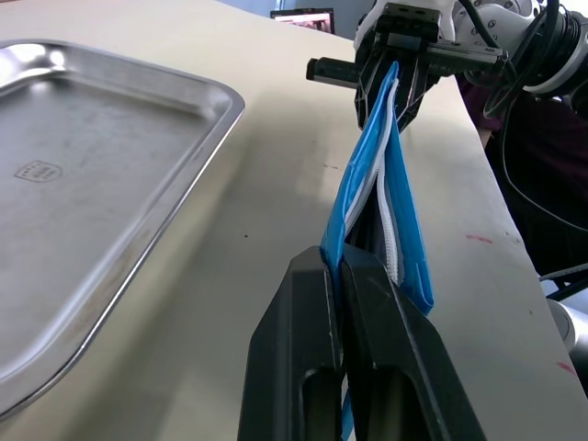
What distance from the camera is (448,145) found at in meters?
0.375

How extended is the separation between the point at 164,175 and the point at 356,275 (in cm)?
20.7

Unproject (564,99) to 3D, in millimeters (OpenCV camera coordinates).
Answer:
(239, -107, 319)

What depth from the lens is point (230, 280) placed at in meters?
0.191

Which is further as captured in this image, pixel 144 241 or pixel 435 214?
pixel 435 214

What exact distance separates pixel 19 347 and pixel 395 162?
0.168 metres

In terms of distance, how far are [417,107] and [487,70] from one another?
5.5 centimetres

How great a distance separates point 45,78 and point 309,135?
0.244 metres

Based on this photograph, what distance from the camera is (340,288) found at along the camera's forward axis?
0.251 ft

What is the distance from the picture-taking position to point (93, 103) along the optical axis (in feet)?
1.009

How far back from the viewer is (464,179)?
328mm

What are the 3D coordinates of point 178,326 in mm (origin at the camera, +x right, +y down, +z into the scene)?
(-55, 50, 167)

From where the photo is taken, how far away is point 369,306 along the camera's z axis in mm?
66

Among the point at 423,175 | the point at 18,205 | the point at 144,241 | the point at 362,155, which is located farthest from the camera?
the point at 423,175

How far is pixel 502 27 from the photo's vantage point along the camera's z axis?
27.6 cm

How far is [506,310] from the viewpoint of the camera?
21.6cm

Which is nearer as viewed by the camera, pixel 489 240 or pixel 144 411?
pixel 144 411

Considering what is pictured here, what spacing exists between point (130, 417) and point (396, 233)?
0.121 meters

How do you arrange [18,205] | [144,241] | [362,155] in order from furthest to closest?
1. [18,205]
2. [144,241]
3. [362,155]

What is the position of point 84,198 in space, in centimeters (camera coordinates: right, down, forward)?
(-13.1, -1.3, 22.0)

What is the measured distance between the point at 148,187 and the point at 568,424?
0.262 metres

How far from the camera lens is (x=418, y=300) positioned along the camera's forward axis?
107mm

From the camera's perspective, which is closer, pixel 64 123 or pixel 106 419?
pixel 106 419
